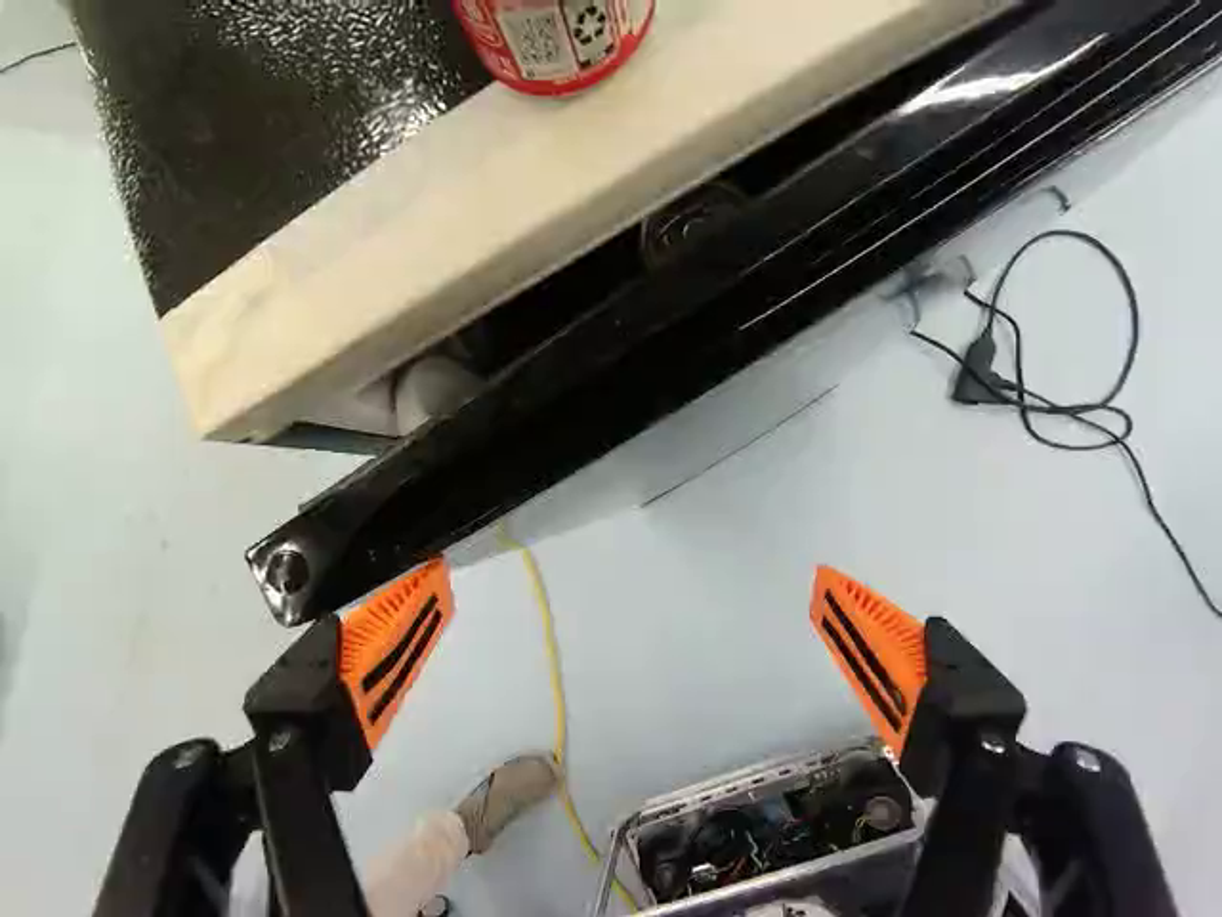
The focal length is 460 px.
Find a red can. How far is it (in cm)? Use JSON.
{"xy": [554, 39], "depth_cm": 11.8}
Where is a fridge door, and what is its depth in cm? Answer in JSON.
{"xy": [554, 411], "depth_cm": 15.5}
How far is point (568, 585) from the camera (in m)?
0.940
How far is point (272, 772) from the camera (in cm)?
9.8
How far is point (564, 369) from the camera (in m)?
0.151
